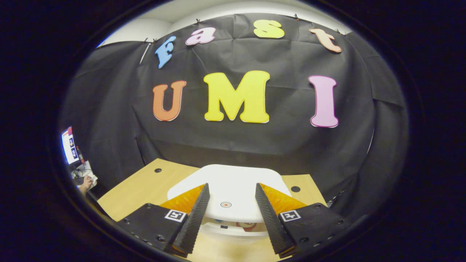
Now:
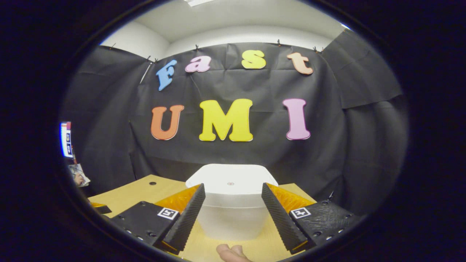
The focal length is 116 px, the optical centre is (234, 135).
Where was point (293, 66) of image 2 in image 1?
[318, 40]
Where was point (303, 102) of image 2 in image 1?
[333, 81]
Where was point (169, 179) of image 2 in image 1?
[176, 164]
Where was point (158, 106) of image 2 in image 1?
[159, 84]
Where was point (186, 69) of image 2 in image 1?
[187, 42]
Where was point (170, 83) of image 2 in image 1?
[170, 59]
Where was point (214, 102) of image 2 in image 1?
[221, 74]
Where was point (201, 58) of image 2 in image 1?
[204, 29]
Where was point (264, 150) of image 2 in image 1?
[282, 135]
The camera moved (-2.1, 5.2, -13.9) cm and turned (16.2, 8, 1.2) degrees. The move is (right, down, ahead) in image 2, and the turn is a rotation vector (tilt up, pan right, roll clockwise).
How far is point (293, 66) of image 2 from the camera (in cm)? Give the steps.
Same point in image 1: (318, 40)
Lens distortion: too large to triangulate
Depth ≈ 68.1 cm
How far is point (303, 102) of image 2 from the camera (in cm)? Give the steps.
Same point in image 1: (333, 81)
Lens distortion: too large to triangulate
Depth ≈ 65.2 cm
